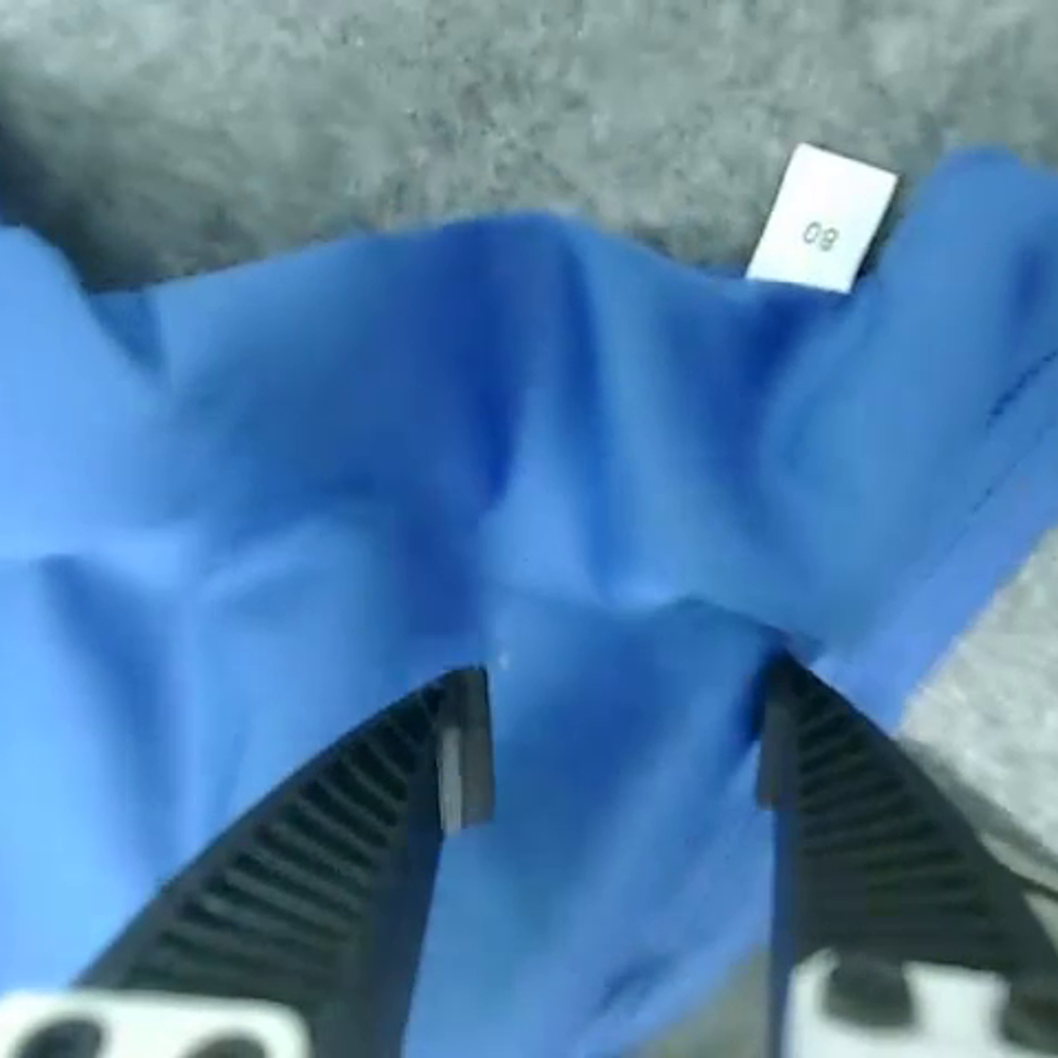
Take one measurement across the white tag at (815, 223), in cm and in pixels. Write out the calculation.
Physical span ≈ 1.4 cm
Edges: (772, 207), (871, 245)
Apparent span = √((871 - 772)² + (245 - 207)²) = 106 px
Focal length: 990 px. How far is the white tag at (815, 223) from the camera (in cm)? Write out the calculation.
Depth = focal length × physical span / apparent span = 990 × 1.4 / 106 = 13.1 cm
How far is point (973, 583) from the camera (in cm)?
13.1
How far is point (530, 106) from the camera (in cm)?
12.2
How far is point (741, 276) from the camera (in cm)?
12.9
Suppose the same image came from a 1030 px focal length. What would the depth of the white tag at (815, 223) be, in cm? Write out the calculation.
Depth = focal length × physical span / apparent span = 1030 × 1.4 / 106 = 13.6 cm
